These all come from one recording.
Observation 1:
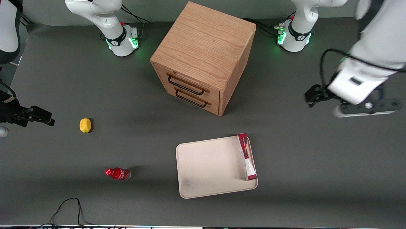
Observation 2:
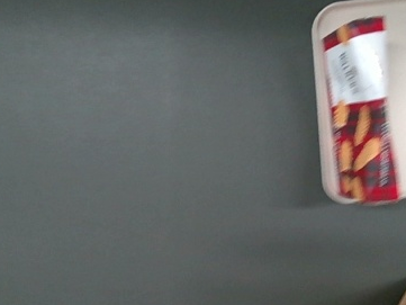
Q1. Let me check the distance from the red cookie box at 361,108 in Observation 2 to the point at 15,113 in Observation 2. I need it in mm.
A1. I get 467 millimetres.

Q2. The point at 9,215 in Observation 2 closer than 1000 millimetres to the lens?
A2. yep

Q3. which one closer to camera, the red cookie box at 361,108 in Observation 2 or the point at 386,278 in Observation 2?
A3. The red cookie box at 361,108 in Observation 2, by the look of it.

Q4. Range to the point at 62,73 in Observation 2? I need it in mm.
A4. Estimated at 616 millimetres.

